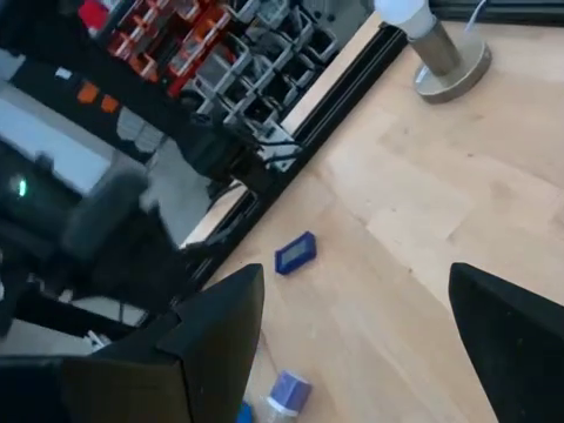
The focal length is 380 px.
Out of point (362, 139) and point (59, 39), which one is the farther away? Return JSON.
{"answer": "point (362, 139)"}
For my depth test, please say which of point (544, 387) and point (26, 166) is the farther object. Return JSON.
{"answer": "point (26, 166)"}
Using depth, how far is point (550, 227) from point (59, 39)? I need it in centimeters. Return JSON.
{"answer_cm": 54.7}
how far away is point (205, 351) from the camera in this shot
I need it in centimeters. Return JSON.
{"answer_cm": 6.8}
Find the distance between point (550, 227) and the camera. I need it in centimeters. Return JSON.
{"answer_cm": 29.0}
